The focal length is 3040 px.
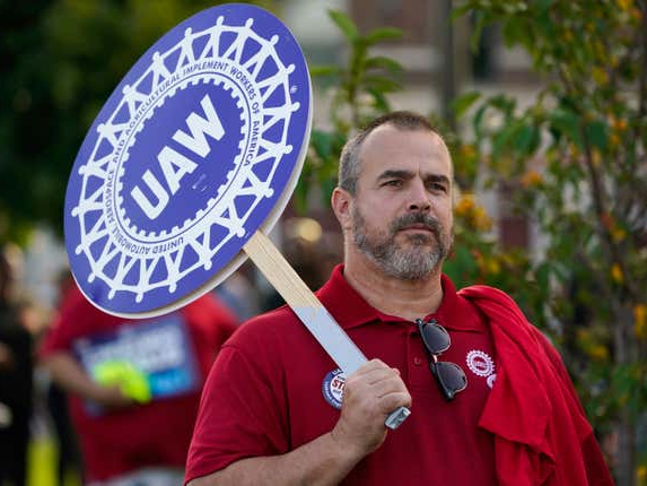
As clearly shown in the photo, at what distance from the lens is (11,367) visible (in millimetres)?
20428

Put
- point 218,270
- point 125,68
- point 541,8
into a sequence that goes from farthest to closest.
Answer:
1. point 125,68
2. point 541,8
3. point 218,270

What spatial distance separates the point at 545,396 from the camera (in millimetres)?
6585

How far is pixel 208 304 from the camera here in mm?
13048

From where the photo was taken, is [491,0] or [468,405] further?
[491,0]

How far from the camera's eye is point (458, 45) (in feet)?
54.3

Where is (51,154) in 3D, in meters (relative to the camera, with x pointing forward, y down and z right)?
(40.73, -1.19, -3.65)

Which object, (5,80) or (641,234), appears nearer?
(641,234)

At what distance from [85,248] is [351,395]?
3.56ft

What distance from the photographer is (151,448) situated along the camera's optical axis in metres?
12.7

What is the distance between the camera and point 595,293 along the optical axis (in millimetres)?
10810

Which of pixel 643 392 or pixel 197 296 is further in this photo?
pixel 643 392

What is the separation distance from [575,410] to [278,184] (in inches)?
37.5

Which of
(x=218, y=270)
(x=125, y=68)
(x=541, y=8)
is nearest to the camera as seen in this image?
(x=218, y=270)

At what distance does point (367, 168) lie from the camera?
6.88 m

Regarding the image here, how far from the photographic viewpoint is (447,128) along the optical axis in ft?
37.8

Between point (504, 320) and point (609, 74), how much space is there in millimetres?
3437

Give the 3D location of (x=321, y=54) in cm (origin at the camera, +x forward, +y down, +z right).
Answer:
(5513, -341, -4)

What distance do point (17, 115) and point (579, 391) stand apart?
104 ft

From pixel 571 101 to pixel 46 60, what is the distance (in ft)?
99.7

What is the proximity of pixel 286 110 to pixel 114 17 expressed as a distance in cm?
3205

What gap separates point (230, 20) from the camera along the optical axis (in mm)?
6915

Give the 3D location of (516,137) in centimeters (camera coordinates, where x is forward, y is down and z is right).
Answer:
(906, -31, 58)
